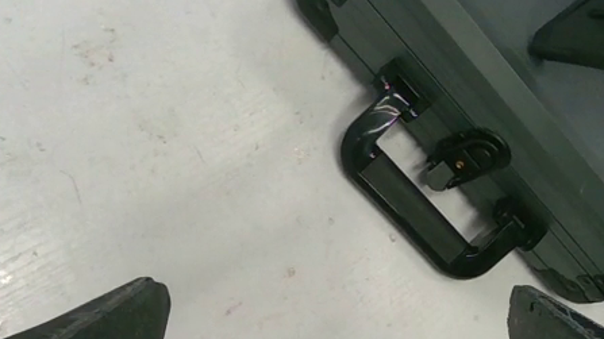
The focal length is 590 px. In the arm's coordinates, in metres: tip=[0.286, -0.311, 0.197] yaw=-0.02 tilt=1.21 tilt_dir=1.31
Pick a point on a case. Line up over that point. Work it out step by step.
Case: at (515, 100)
Where the gripper would land: (158, 335)
Error right in the image ≈ 0.164 m
Error up in the image ≈ 0.136 m
Image right, in the arm's axes = (cos(yaw), sin(yaw)) = (cos(-0.02), sin(-0.02)) = (1.000, -0.020)
Image up, in the arm's axes = (-sin(yaw), cos(yaw)) = (0.020, 1.000)
Move = error right * image right + error up * image up = 0.164 * (1.000, -0.020) + 0.136 * (0.020, 1.000) = (0.167, 0.133) m
New position = tip + move = (0.286, -0.311) + (0.167, 0.133) = (0.453, -0.178) m
Length of the move = sqrt(0.167^2 + 0.133^2) = 0.213 m
Already lined up (within 0.02 m)? 0.213 >= 0.02, so no
